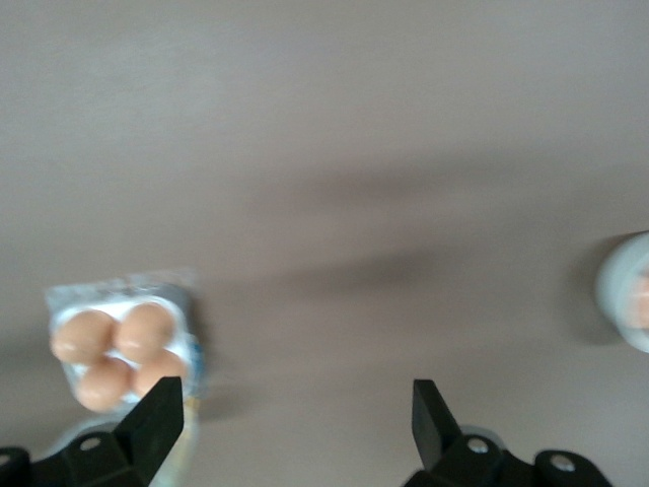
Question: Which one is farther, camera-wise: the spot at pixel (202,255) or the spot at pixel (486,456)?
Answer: The spot at pixel (202,255), I'd say.

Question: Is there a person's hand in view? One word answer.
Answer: No

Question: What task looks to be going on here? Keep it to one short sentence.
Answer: The gripper seems to be handling eggs, maybe moving them between the clear pack and the pale round container.

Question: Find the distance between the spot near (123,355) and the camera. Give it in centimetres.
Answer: 31.3 centimeters or so.

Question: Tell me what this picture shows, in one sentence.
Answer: A blurry wrist view of a plain greyish surface with a clear pack of four brown eggs at left, part of a pale round container at the right edge, and two black gripper fingers at the bottom.

